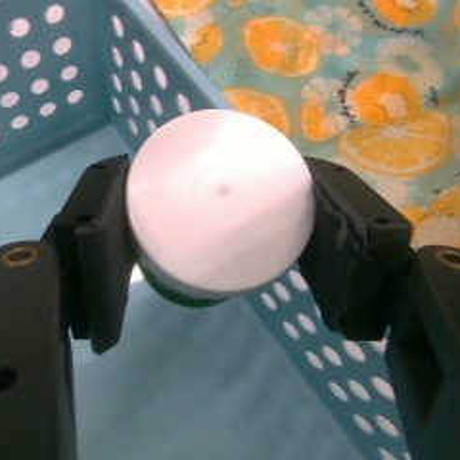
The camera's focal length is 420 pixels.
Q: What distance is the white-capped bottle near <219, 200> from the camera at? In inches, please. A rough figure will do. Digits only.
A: 3
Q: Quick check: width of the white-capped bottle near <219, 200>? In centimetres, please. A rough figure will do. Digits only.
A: 4
